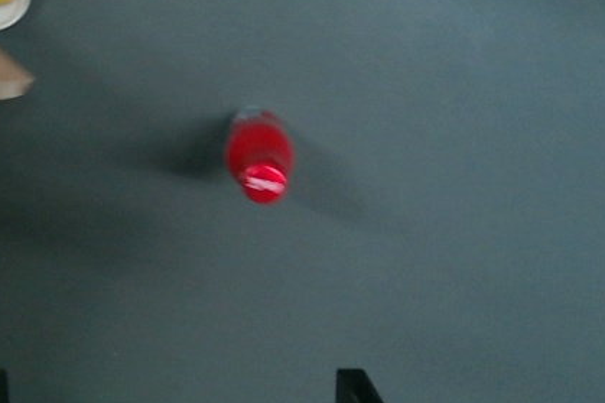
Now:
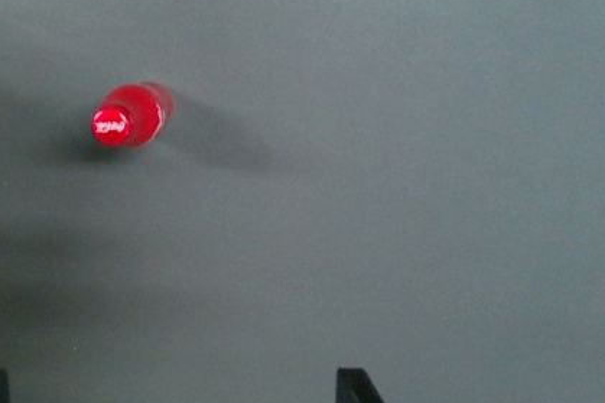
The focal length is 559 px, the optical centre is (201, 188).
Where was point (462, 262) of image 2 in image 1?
[520, 349]
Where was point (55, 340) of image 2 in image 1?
[96, 341]
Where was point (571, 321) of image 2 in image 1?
out of view
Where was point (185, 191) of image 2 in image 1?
[268, 225]
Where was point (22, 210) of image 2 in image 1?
[94, 207]
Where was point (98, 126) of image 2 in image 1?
[250, 180]
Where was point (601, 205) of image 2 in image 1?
out of view
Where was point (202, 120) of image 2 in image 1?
[306, 159]
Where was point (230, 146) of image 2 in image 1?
[326, 191]
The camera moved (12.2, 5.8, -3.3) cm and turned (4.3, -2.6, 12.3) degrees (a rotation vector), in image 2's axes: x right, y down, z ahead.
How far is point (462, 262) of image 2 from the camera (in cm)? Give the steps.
In image 1: (520, 349)
Lens distortion: small
Corrected for the turn = (520, 349) rotated by (-4.3, 2.6, -12.3) degrees = (595, 322)
Disparity in x = 595 - 462 = 133 px
Pixels from centre = 595 - 201 = 394 px
Depth = (focal length × move right - pixels from centre × move ahead) / disparity = (559 × 12.2 - 394 × (-3.3)) / 133 = (6819.8 - (-1300.2)) / 133 = 8120 / 133 = 61.1 cm
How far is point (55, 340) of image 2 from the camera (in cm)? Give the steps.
In image 1: (96, 341)
Lens distortion: small
Corrected for the turn = (96, 341) rotated by (-4.3, 2.6, -12.3) degrees = (160, 402)
Disparity in x = 160 - 55 = 105 px
Pixels from centre = 160 - 201 = -41 px
Depth = (focal length × move right - pixels from centre × move ahead) / disparity = (559 × 12.2 - (-41) × (-3.3)) / 105 = (6819.8 - 135.3) / 105 = 6684.5 / 105 = 63.7 cm
